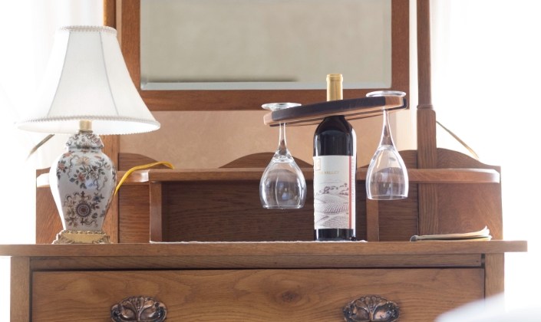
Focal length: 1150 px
1. How long is the wooden shelf @ (309, 175) please?
A. 4.9 feet B. 2.9 feet
B
2. For a 0.67 feet opening, is the table lamp narrow enough?
A. No B. Yes
A
3. Would a 0.18 feet slot accommodate the wine bottle @ (334, 173) widthwise?
A. No B. Yes
A
4. What would a ruler say the wine bottle @ (334, 173) is, lengthwise?
A. 1.0 feet B. 0.5 feet
A
